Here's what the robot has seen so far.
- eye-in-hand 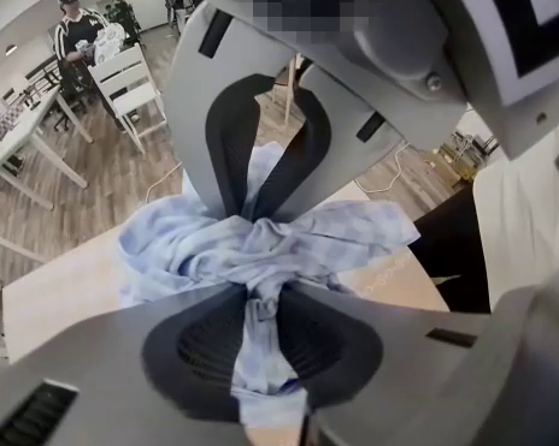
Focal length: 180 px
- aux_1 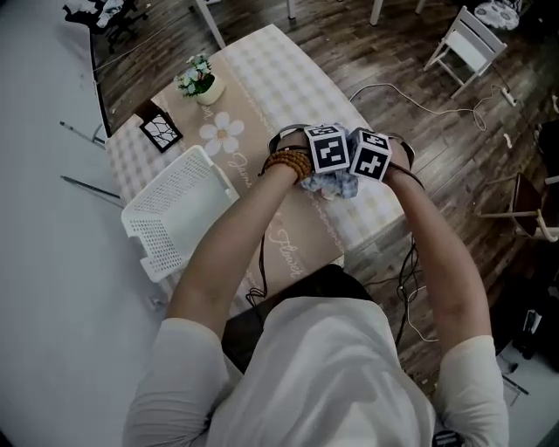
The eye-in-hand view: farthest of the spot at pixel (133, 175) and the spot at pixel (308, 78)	the spot at pixel (133, 175)
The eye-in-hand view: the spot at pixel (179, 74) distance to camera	2.4 inches
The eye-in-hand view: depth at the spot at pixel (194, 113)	3.0 inches
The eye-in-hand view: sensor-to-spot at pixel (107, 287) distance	9.1 inches
